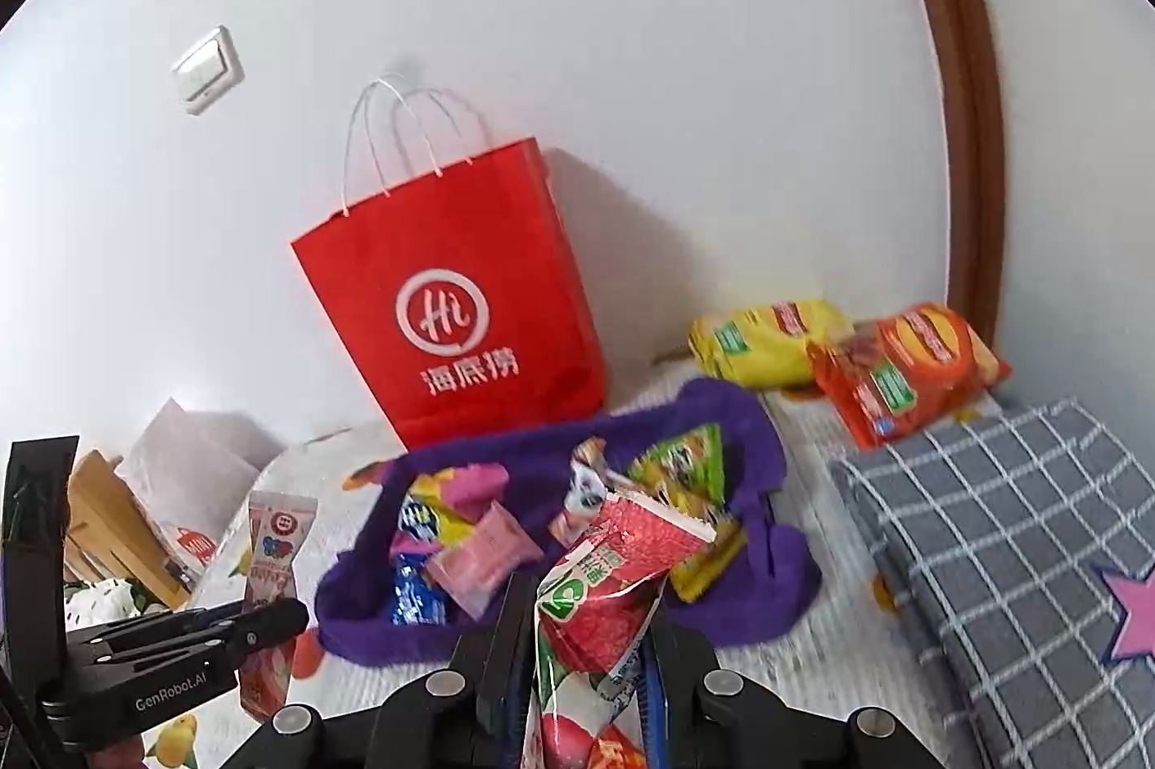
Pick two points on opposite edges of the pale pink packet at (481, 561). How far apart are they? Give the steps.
Actual size ≈ 7.2 cm
Edges: (449, 594), (519, 525)
Size in pixels = √((519 − 449)² + (594 − 525)²) = 98 px
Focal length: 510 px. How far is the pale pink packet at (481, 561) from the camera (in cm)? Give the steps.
Distance = focal length × actual size ÷ size in pixels = 510 × 7.2 ÷ 98 = 37.5 cm
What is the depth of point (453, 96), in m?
0.383
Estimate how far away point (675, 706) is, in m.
0.072
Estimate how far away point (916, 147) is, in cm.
39.1
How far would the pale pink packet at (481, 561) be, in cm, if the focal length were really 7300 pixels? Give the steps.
Distance = focal length × actual size ÷ size in pixels = 7300 × 7.2 ÷ 98 = 536.3 cm
